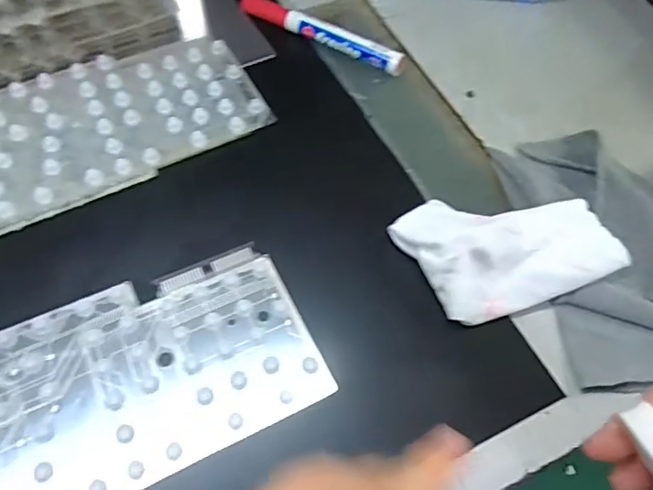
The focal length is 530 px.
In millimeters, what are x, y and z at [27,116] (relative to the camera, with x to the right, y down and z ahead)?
(-205, -88, 368)

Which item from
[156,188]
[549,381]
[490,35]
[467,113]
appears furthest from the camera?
[490,35]

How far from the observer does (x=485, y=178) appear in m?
0.363

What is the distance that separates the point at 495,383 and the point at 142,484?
0.631 ft

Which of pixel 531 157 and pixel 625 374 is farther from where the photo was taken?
pixel 531 157

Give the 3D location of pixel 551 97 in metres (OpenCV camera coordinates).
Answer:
(0.175, -0.115, 0.414)

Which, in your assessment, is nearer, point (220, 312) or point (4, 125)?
point (220, 312)

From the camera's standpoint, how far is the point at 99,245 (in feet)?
1.063

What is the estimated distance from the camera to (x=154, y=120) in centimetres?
37.1

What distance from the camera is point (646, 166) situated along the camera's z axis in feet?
1.207

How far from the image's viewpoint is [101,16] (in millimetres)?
390

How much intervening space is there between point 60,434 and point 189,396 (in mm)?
64

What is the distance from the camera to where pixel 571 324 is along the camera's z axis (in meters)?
0.310

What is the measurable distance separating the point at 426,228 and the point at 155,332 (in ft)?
0.546

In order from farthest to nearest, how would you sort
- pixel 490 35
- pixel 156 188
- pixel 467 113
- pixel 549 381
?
pixel 490 35 → pixel 467 113 → pixel 156 188 → pixel 549 381

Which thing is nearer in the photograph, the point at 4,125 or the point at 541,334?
the point at 541,334

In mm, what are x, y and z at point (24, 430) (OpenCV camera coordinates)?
(-153, 94, 267)

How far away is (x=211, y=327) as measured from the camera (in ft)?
0.977

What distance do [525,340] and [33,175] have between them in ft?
1.057

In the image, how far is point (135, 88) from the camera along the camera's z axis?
386 mm

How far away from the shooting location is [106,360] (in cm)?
28.7

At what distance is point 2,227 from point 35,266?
0.100 ft

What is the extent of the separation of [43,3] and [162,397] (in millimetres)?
277
